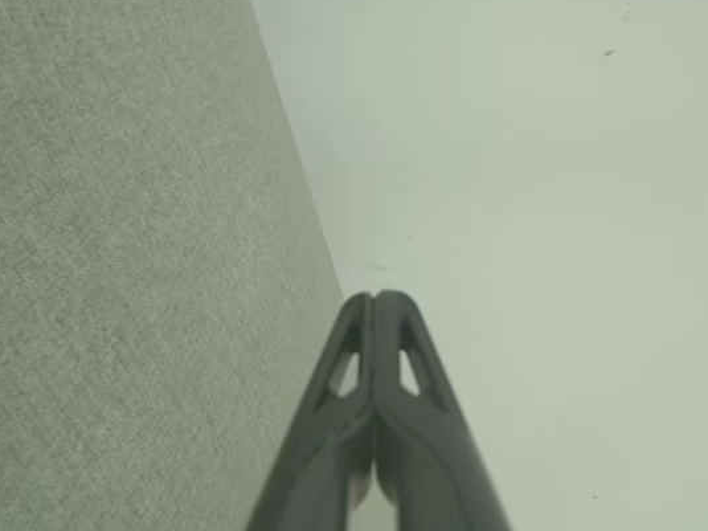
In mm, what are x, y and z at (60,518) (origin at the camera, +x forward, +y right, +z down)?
(201, -94, 81)

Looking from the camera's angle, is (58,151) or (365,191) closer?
(58,151)

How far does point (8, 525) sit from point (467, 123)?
0.512 metres

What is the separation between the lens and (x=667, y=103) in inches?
22.67

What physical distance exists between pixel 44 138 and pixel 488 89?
0.442 metres

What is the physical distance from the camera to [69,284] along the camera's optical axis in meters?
0.227

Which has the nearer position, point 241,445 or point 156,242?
point 156,242

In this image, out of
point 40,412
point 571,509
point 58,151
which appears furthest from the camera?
point 571,509

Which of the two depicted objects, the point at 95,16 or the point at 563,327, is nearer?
the point at 95,16

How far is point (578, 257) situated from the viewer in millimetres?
653

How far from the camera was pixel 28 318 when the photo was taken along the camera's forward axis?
20.4cm

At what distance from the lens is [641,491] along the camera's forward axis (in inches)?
31.19

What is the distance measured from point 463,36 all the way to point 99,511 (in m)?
0.487

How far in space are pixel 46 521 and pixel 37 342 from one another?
0.185ft

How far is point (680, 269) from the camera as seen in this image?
2.115 feet

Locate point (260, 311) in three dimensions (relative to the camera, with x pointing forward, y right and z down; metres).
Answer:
(0.399, -0.058, 0.029)

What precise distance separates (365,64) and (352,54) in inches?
0.56

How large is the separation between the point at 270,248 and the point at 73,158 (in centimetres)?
20.4

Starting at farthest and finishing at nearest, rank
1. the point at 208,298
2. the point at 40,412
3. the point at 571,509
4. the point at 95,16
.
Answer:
1. the point at 571,509
2. the point at 208,298
3. the point at 95,16
4. the point at 40,412

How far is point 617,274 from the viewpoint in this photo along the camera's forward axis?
0.656 meters

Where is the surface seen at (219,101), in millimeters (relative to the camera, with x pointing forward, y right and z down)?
(387, -80, -98)

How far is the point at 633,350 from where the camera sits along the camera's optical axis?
2.278 feet

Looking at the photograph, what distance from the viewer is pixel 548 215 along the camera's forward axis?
2.082 ft
